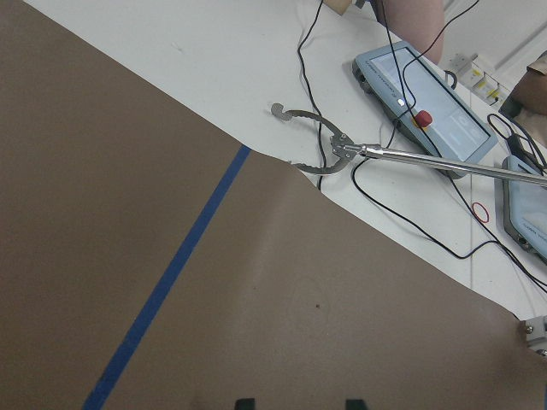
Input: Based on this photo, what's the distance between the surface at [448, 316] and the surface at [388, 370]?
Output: 10.7 cm
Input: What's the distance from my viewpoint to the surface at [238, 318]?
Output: 30.4 cm
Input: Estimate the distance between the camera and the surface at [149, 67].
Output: 53.7 cm
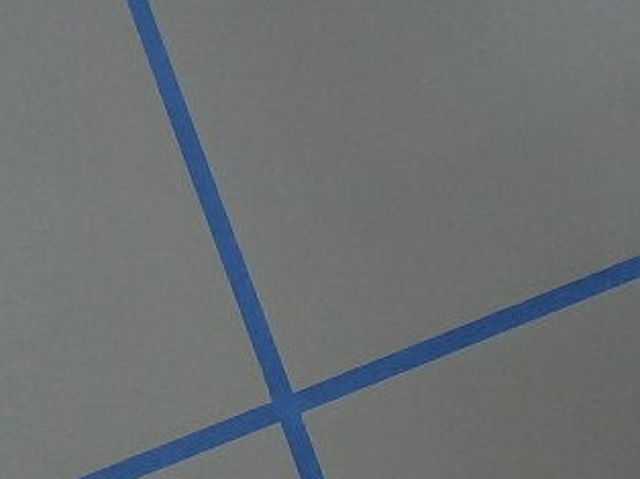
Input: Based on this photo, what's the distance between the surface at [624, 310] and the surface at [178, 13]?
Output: 26.7 cm
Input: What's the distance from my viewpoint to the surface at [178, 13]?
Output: 49.6 cm
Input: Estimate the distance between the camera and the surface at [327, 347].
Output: 44.3 cm
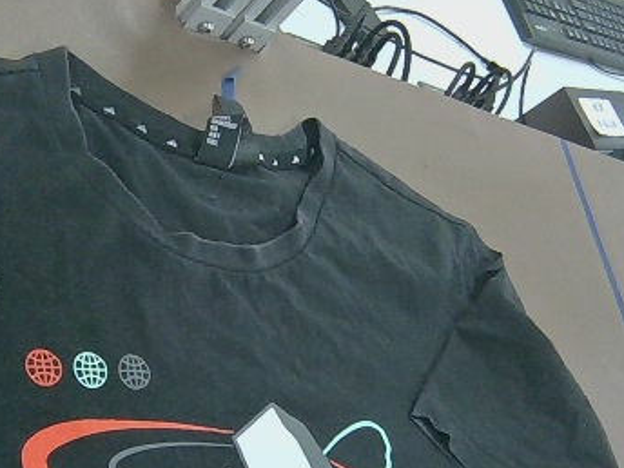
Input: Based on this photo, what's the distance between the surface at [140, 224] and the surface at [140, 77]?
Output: 10.5 cm
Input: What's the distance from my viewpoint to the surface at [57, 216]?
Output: 40.9 cm
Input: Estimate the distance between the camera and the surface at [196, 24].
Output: 53.7 cm
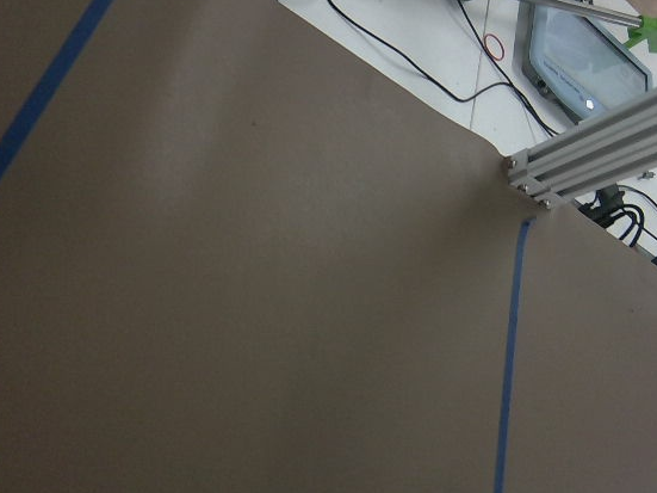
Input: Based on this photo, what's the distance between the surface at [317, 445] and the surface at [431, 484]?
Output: 9.7 cm
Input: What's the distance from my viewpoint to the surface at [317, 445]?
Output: 35.6 cm
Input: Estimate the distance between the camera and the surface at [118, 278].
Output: 31.8 cm
